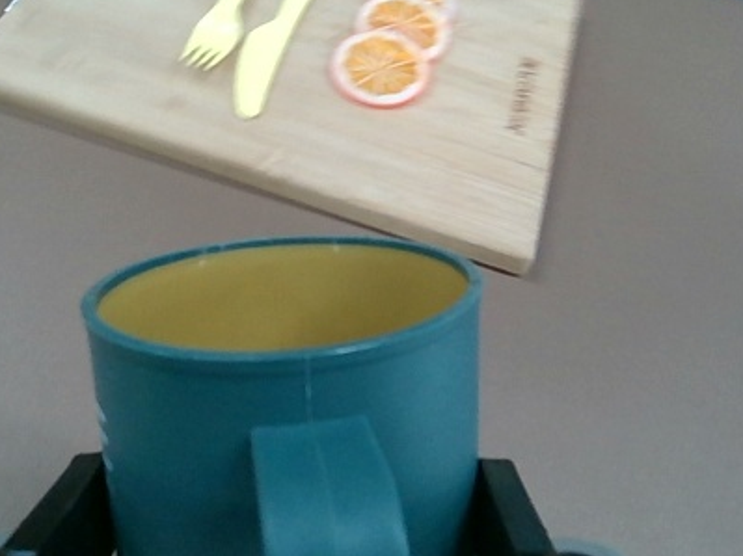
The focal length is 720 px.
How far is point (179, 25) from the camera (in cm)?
43.4
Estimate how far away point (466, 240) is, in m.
0.375
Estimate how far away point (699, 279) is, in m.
0.396
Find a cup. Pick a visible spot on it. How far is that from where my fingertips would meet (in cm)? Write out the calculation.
Where the fingertips would meet: pixel (293, 509), depth ≈ 16.4 cm
Cup: pixel (287, 417), depth ≈ 10.6 cm
Ahead = object depth - fingertip depth = 10.6 - 16.4 = -5.8 cm
Right of the fingertips ≈ 0.3 cm
Down from the fingertips ≈ -3.6 cm
Distance = √(ahead² + right² + down²) = √((-5.8)² + 0.3² + (-3.6)²) = 6.8 cm
